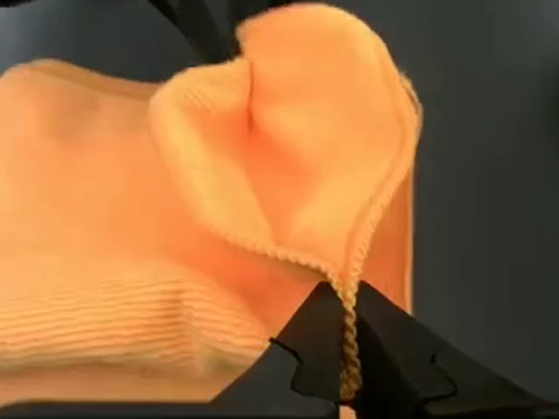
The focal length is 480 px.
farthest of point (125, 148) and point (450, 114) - point (450, 114)
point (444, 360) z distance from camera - 6.7 cm
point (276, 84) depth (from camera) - 16.9 cm
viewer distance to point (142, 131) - 20.6 cm
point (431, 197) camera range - 19.9 cm
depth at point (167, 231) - 16.9 cm
